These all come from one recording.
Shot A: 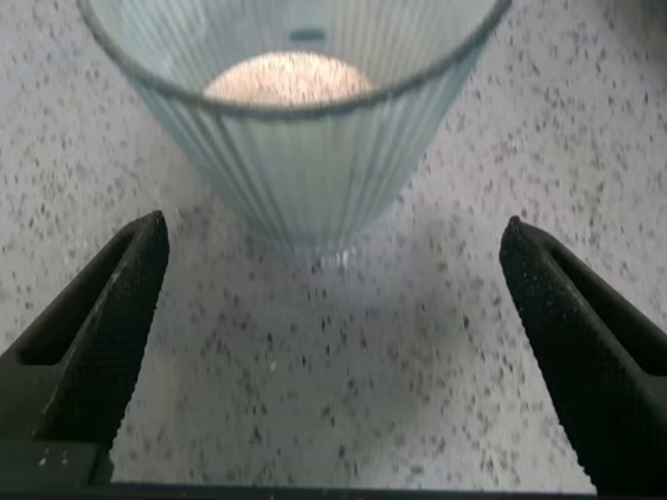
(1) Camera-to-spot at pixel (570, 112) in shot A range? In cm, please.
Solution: 19.3 centimetres
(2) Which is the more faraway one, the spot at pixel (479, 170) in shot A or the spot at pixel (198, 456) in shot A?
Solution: the spot at pixel (479, 170) in shot A
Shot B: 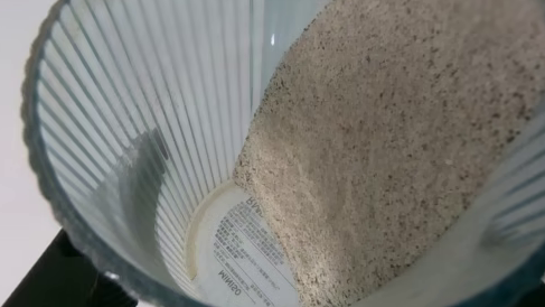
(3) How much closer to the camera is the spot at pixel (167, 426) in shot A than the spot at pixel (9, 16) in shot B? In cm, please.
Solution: 6.7 centimetres
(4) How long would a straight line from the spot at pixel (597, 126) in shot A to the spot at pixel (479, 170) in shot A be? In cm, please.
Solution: 5.2 centimetres
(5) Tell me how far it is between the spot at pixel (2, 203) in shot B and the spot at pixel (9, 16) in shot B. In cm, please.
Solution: 13.3 centimetres
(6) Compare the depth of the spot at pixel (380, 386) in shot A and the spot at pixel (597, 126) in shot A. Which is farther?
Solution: the spot at pixel (597, 126) in shot A
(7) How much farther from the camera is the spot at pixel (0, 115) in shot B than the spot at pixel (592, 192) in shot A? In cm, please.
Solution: 5.2 centimetres
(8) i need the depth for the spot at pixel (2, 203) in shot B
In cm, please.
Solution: 24.7 centimetres
